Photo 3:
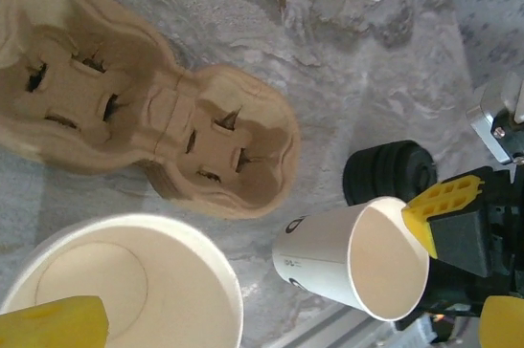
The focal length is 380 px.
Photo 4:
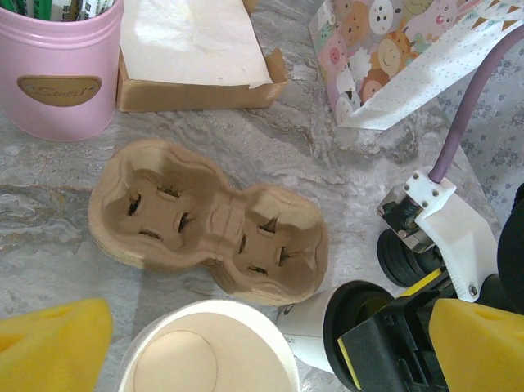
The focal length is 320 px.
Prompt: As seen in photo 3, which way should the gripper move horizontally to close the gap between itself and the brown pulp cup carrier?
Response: Left

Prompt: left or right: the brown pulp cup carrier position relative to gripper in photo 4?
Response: Left

